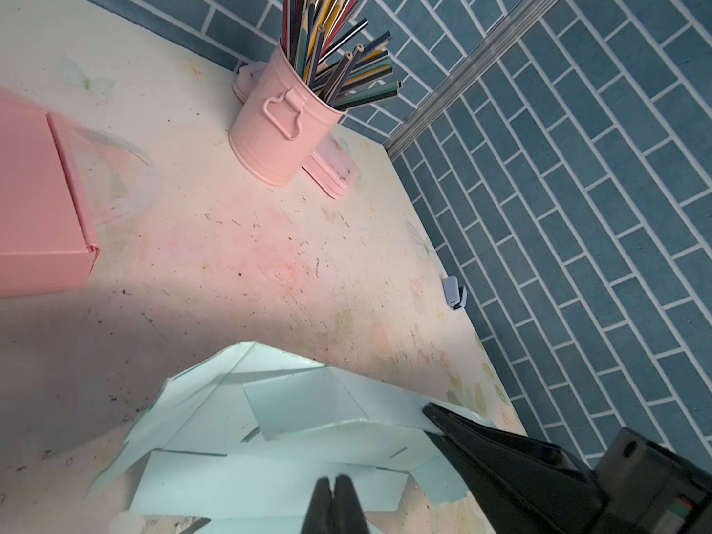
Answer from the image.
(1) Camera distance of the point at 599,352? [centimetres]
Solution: ~61.7 centimetres
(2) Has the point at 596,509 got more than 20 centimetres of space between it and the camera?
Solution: Nope
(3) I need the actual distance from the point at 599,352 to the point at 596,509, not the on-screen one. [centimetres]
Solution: ~59.6 centimetres
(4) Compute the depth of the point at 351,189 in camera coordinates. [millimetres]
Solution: ~576 millimetres
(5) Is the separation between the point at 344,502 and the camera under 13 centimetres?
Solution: Yep
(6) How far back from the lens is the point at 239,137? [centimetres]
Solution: ~39.2 centimetres
